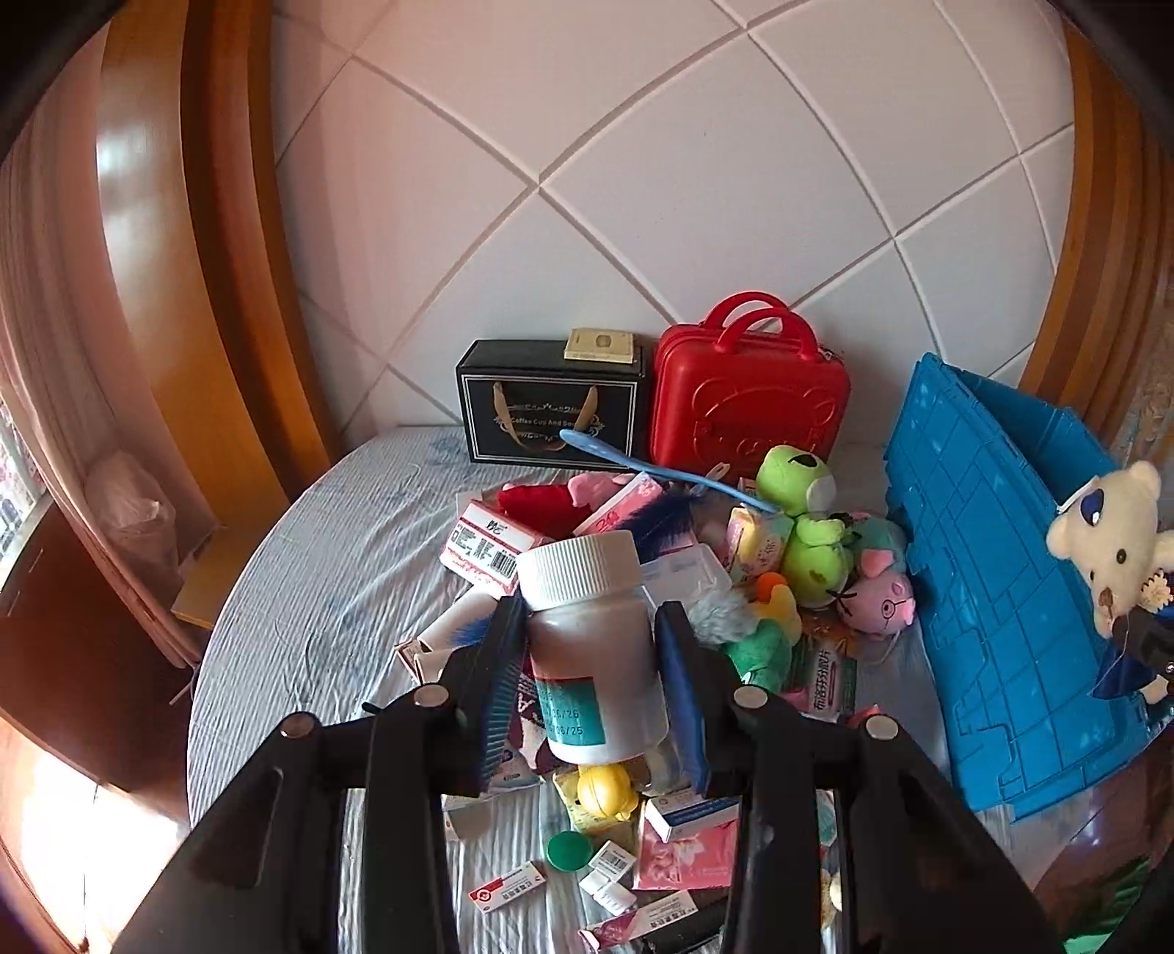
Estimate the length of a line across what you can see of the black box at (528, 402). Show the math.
True span ≈ 28.7 cm
Opposite edges: (460, 400), (649, 407)
Apparent span = √((649 − 460)² + (407 − 400)²) = 189 px
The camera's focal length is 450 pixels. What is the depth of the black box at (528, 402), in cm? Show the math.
Distance = focal length × true span ÷ apparent span = 450 × 28.7 ÷ 189 = 68.3 cm
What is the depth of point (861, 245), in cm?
56.4
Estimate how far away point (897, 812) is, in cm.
4.8
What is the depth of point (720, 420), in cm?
60.8
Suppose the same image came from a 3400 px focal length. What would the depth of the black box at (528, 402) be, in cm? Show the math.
Distance = focal length × true span ÷ apparent span = 3400 × 28.7 ÷ 189 = 516.3 cm
